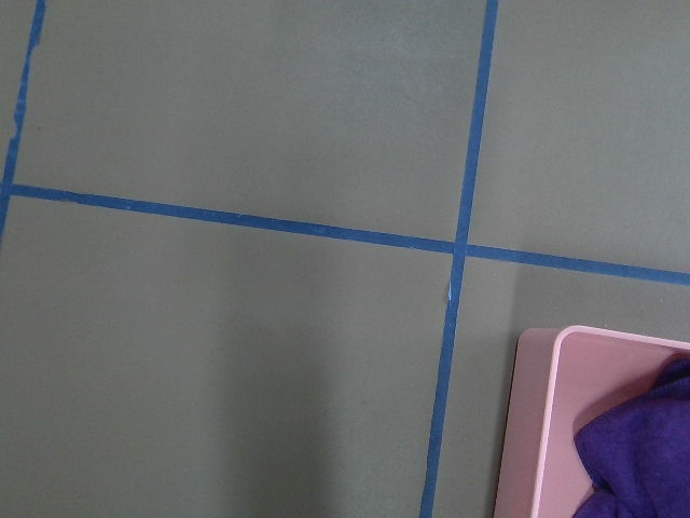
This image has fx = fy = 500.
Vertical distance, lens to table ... 0.43 metres.
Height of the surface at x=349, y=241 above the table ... 0.00 metres.
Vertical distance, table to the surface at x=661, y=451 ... 0.05 metres.
